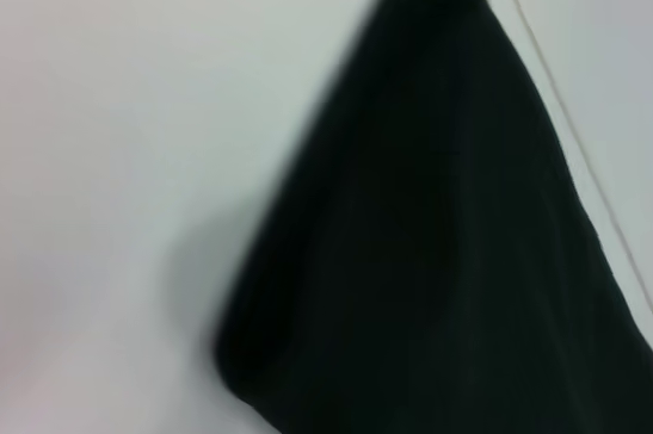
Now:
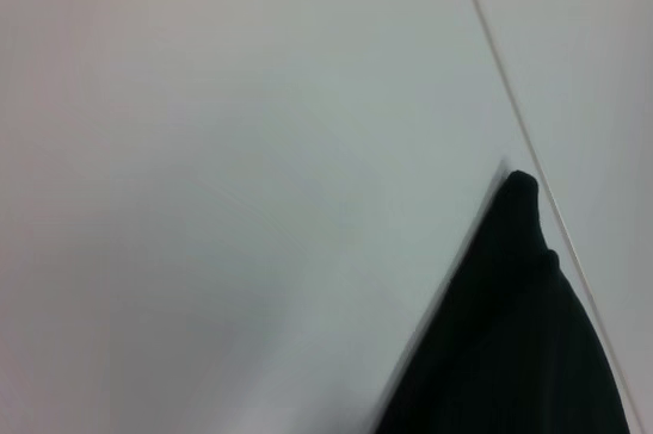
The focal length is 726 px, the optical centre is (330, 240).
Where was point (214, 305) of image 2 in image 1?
[76, 49]
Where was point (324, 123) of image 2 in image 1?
out of view
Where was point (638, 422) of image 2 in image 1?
[594, 182]
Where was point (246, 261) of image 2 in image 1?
[110, 3]
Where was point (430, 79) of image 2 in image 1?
out of view
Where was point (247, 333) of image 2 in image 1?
[122, 80]
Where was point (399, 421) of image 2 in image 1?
[312, 172]
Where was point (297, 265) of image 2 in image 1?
[176, 10]
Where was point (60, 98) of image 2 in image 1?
out of view
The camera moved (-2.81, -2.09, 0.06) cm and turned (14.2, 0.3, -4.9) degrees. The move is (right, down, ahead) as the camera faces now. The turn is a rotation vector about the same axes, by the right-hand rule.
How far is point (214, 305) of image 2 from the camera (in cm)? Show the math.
Match in image 1: (76, 49)
Lens distortion: small
Corrected for the turn = (76, 49) rotated by (-14.2, -0.3, 4.9) degrees = (90, 213)
Disparity in x = 90 - 214 = -124 px
Pixels from centre = 90 - 330 = -240 px
Depth = (focal length · move right - pixels from centre · move ahead) / disparity = (726 · (-2.81) - (-240) · 0.06) / (-124) = (-2040.06 - (-14.4)) / (-124) = -2025.66 / (-124) = 16.3 cm
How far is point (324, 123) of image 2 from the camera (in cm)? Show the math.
Match in image 1: out of view, so can't triangulate
Estimated depth ≈ 21.0 cm
